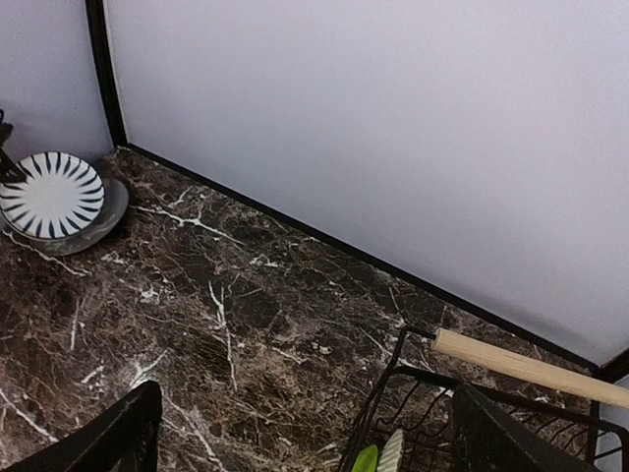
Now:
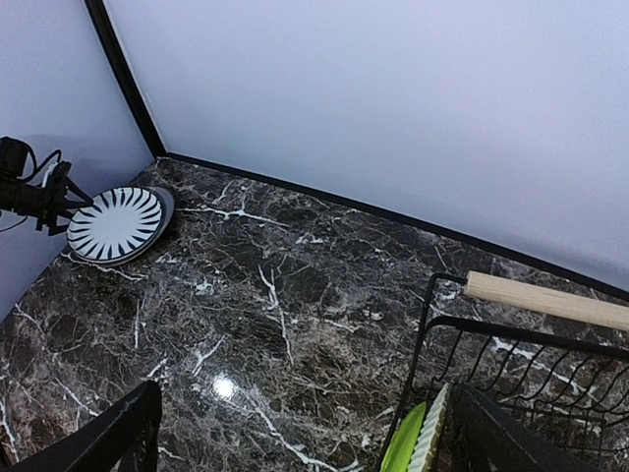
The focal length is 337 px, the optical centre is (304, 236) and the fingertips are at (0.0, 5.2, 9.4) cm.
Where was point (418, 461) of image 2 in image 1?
out of view
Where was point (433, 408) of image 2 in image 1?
[389, 455]
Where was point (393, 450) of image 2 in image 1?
out of view
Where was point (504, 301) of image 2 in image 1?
[468, 359]
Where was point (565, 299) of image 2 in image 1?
[528, 364]
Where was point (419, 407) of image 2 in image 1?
[370, 449]
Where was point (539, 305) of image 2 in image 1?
[502, 367]
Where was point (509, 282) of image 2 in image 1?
[476, 343]
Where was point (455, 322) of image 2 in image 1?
[416, 372]
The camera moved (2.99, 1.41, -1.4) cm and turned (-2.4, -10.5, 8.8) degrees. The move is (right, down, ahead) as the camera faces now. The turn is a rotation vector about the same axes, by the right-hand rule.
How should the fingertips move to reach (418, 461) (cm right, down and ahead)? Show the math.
In image 1: out of view, so can't triangulate
Depth ~ 17.4 cm
Right of the camera ~ 7.3 cm
Down from the camera ~ 14.4 cm
Offset = (right, down, depth) - fingertips = (7.3, 14.4, 17.4) - (0.0, 5.2, 9.4) = (7.3, 9.2, 8.0) cm
If I closed now, would that point be between the fingertips? no
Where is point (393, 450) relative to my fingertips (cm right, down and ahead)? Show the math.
In image 1: out of view, so can't triangulate
Depth ~ 21.7 cm
Right of the camera ~ 6.8 cm
Down from the camera ~ 16.5 cm
Offset = (right, down, depth) - fingertips = (6.8, 16.5, 21.7) - (0.0, 5.2, 9.4) = (6.8, 11.3, 12.3) cm
If I closed now, would that point be between the fingertips? no
